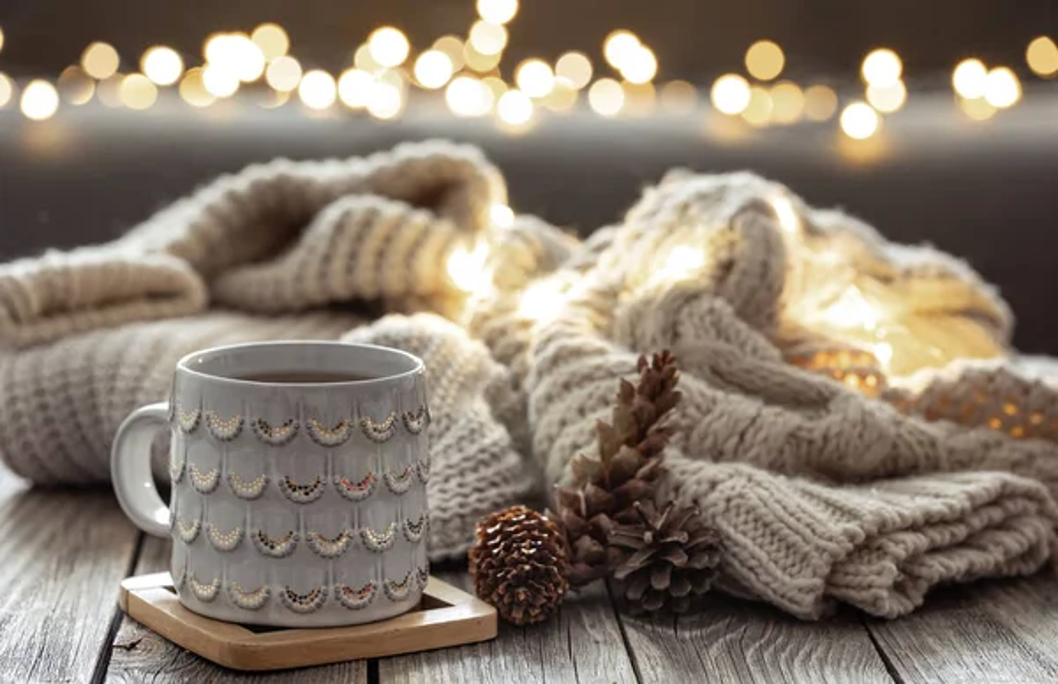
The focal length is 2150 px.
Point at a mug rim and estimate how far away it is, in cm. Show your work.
Position in the image: (281, 344)
Edge pixels: (177, 364), (424, 365)
Apparent span = √((424 - 177)² + (365 - 364)²) = 247 px
True span ≈ 8.4 cm
Depth = focal length · true span / apparent span = 2150 · 8.4 / 247 = 73.1 cm
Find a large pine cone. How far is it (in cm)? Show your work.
Position in the image: (521, 565)
Edge pixels: (506, 508), (535, 621)
Apparent span = √((535 - 506)² + (621 - 508)²) = 117 px
True span ≈ 4.1 cm
Depth = focal length · true span / apparent span = 2150 · 4.1 / 117 = 75.3 cm
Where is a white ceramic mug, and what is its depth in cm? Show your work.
Position in the image: (288, 483)
Edge pixels: (115, 441), (425, 515)
Apparent span = √((425 - 115)² + (515 - 441)²) = 319 px
True span ≈ 10.6 cm
Depth = focal length · true span / apparent span = 2150 · 10.6 / 319 = 71.4 cm
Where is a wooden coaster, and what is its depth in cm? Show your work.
Position in the image: (309, 644)
Edge pixels: (122, 609), (492, 633)
Apparent span = √((492 - 122)² + (633 - 609)²) = 371 px
True span ≈ 12.5 cm
Depth = focal length · true span / apparent span = 2150 · 12.5 / 371 = 72.4 cm
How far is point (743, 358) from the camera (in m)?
0.842
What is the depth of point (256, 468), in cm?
70.7
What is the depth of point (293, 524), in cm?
70.8
